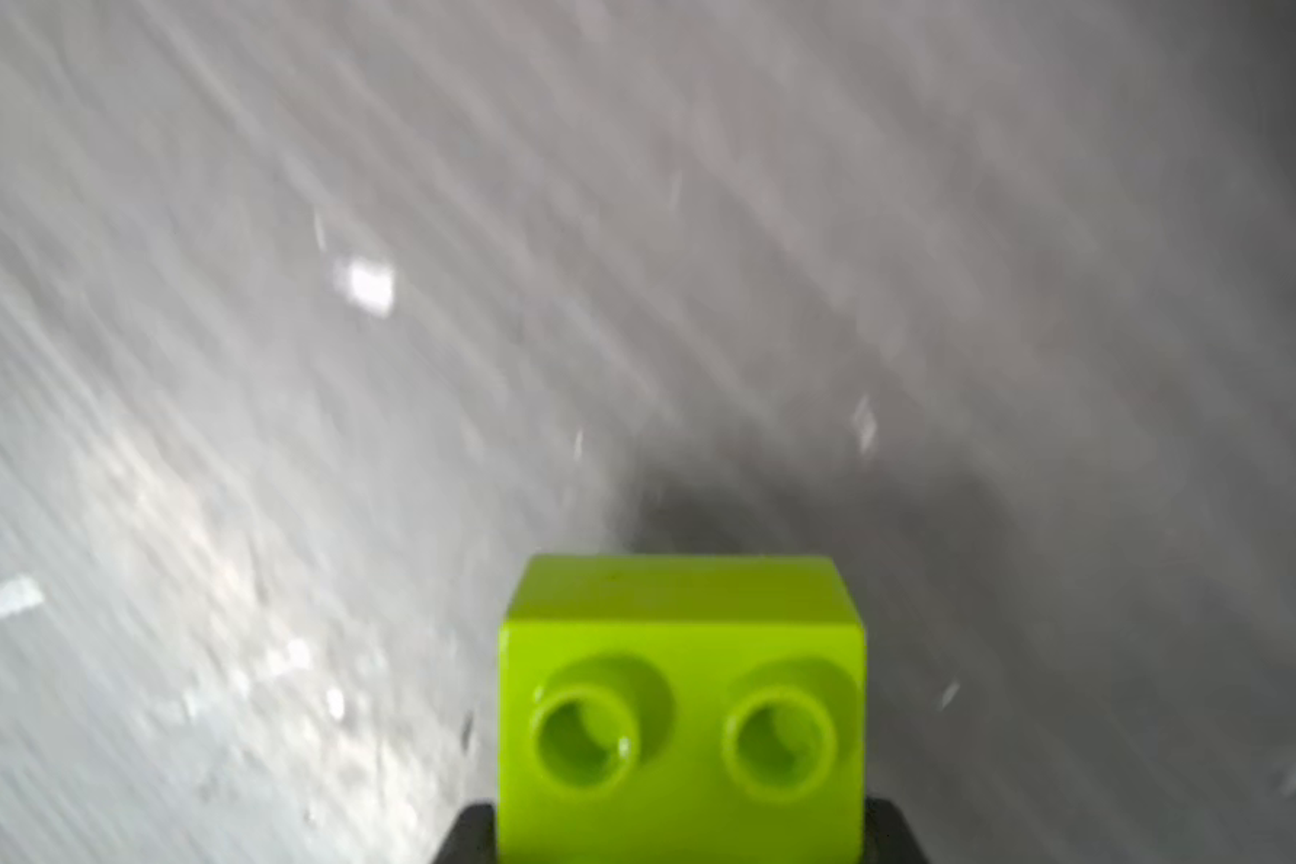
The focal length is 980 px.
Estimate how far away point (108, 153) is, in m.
0.120
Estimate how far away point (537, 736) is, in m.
0.081
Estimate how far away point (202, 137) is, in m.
0.119
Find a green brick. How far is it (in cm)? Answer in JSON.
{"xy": [685, 669], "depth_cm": 8.3}
